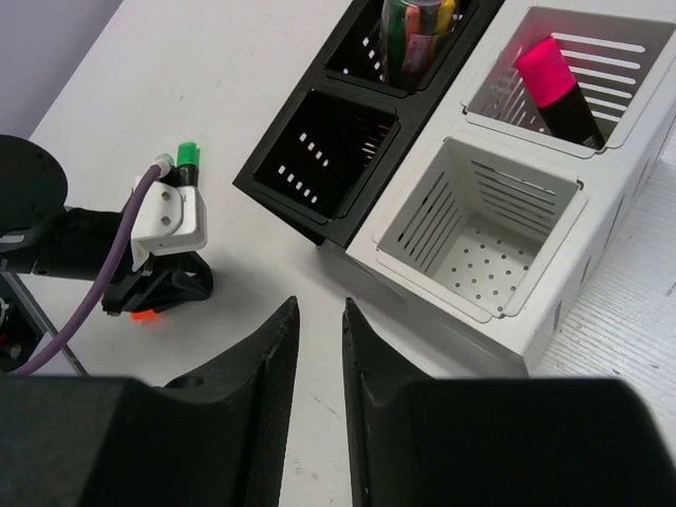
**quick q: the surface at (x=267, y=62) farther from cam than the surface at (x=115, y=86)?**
no

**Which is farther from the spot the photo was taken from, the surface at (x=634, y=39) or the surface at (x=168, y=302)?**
the surface at (x=168, y=302)

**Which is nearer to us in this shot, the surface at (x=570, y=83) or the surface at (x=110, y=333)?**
the surface at (x=570, y=83)

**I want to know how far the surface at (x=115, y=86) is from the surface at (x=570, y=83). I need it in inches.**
26.4 inches

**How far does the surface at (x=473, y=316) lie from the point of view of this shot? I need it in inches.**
7.6 inches

